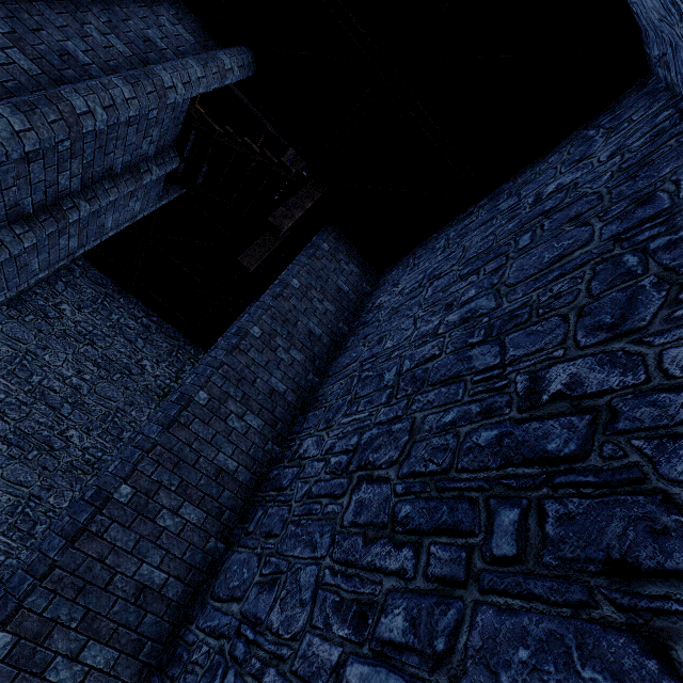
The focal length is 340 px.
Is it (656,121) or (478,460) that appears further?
(656,121)

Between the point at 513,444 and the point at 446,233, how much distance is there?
547 centimetres

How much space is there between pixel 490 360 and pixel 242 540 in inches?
149

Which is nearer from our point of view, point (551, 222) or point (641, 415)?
point (641, 415)

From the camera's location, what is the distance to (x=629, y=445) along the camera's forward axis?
184 centimetres

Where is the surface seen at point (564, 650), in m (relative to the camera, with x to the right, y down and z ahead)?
(0.97, 1.35, 1.49)

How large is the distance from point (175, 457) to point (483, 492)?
4024 mm

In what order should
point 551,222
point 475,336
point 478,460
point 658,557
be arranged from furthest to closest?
point 551,222, point 475,336, point 478,460, point 658,557

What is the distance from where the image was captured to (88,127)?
14.1ft

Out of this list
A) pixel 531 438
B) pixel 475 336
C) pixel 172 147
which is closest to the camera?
pixel 531 438

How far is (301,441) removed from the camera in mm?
5176

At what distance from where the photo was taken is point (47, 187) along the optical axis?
452 centimetres

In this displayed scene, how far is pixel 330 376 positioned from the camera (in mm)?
6234

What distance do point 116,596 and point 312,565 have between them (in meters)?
2.52

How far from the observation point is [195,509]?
180 inches

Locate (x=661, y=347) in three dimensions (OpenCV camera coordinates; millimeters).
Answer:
(1941, 36, 2074)

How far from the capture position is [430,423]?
3203 millimetres

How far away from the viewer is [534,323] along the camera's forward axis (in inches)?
121

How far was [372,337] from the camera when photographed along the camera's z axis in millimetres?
5941

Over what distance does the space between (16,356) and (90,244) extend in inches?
343

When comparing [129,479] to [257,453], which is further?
[257,453]

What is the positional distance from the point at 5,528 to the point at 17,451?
88.3 inches

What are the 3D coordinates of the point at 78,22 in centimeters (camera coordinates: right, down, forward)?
(-376, -455, 488)
